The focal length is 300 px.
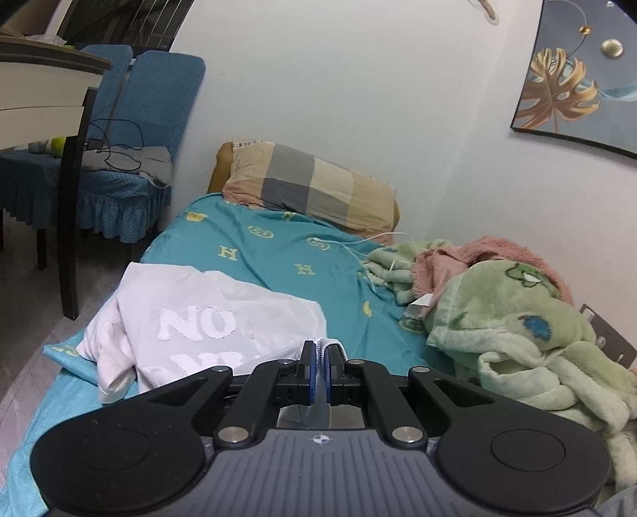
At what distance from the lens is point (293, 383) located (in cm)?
9.8

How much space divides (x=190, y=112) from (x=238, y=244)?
2.836 ft

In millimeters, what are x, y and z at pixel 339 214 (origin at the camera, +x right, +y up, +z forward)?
(66, 230, 1086)

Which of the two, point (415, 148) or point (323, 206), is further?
point (415, 148)

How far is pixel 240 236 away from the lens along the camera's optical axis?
28.16 inches

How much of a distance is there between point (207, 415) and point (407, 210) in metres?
1.49

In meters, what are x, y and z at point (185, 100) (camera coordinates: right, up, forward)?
(-0.583, 0.760, 1.018)

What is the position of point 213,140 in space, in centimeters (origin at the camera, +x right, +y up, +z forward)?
(-47.3, 60.0, 114.4)

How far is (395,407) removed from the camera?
0.233ft

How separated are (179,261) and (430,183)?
1282mm

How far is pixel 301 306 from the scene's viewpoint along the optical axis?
1.540 ft

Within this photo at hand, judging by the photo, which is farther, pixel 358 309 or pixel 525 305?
pixel 358 309

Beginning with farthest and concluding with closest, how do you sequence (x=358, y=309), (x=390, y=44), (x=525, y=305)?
(x=390, y=44) > (x=358, y=309) > (x=525, y=305)

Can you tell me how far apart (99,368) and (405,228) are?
1.45 m

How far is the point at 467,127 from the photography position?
4.201 feet

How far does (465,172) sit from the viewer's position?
4.328ft

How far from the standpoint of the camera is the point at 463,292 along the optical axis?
0.55 meters

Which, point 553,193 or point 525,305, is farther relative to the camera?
point 553,193

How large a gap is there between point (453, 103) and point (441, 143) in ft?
0.79

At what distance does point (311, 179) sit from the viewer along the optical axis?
1.07 m

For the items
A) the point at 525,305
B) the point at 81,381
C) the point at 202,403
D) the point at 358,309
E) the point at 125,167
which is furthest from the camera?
the point at 125,167

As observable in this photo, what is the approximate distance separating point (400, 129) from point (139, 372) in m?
1.40

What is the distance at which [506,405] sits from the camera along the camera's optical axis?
0.207 feet
